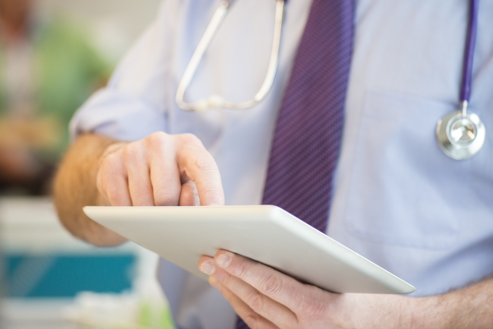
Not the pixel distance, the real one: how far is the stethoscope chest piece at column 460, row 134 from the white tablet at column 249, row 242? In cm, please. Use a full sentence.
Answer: From the stethoscope chest piece at column 460, row 134 to the white tablet at column 249, row 242 it is 25.5 cm.
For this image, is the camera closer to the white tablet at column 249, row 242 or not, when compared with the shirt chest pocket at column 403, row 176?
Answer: Yes.
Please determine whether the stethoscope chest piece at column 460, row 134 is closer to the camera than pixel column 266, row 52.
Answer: Yes.
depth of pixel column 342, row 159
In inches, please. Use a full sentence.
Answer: In camera coordinates, pixel column 342, row 159 has a depth of 22.1 in.
